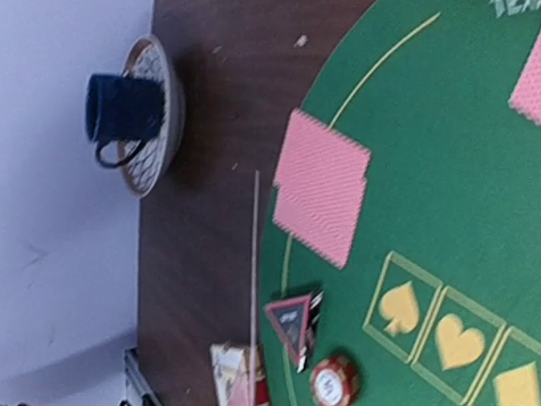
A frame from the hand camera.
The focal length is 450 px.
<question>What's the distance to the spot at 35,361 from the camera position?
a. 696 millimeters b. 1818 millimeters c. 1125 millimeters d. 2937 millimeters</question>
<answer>a. 696 millimeters</answer>
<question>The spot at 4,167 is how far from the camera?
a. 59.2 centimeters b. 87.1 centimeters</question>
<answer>a. 59.2 centimeters</answer>
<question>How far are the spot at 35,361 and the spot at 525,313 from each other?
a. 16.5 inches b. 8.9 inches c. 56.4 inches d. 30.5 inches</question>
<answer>d. 30.5 inches</answer>
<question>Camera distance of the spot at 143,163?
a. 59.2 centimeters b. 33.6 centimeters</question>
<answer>a. 59.2 centimeters</answer>
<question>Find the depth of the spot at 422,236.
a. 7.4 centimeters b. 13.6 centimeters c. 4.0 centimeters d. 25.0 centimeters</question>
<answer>d. 25.0 centimeters</answer>
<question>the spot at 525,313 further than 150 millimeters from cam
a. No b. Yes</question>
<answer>b. Yes</answer>
